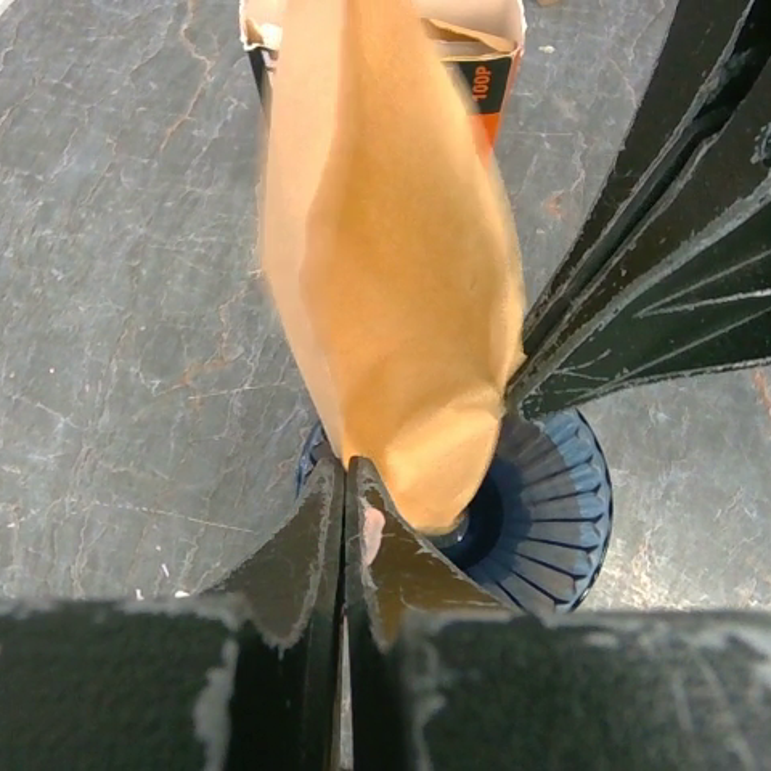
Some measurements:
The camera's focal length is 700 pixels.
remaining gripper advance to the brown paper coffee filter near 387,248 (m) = 0.03
